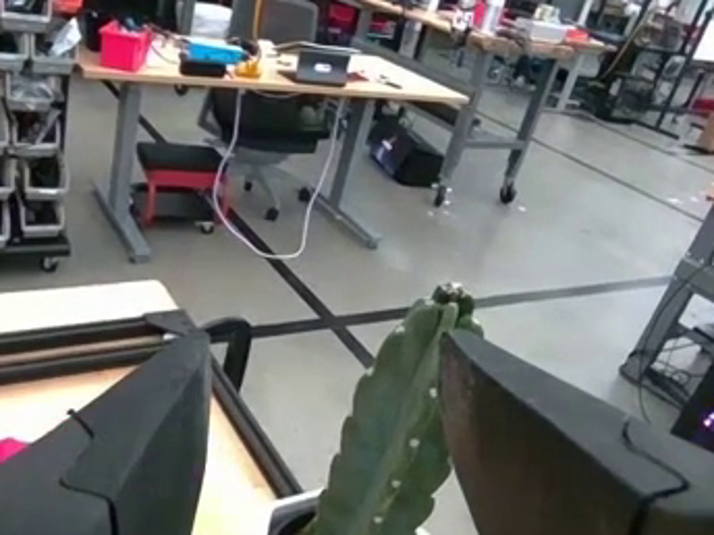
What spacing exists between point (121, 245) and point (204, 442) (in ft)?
8.967

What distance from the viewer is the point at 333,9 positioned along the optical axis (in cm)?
474.4

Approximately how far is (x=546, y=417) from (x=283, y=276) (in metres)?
2.730

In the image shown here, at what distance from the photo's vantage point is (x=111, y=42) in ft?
7.140

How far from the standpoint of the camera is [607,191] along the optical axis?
5.012 meters

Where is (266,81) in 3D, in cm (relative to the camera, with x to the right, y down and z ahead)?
(-34.7, -70.7, 250.6)

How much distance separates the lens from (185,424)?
81 mm

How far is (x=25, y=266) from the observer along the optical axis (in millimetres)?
2303

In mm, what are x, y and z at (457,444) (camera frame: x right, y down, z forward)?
(14, 25, 100)

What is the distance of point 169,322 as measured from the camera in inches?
33.88

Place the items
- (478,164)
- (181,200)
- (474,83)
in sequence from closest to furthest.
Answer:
(181,200) < (474,83) < (478,164)

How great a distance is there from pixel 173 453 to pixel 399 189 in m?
3.989

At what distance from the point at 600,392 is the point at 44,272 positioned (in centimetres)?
211.1

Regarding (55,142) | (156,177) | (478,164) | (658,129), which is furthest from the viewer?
(658,129)

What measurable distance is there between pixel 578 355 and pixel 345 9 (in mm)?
3067

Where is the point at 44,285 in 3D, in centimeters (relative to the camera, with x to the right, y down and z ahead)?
(-110.4, 6.4, 224.1)

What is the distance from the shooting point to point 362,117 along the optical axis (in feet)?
10.564

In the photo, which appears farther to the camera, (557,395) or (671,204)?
(671,204)

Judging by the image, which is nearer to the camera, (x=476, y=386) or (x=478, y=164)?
(x=476, y=386)

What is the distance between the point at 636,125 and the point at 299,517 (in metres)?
6.371

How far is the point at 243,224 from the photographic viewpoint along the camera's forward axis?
3136 mm

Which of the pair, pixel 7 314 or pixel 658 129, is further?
pixel 658 129

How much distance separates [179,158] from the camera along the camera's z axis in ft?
9.196
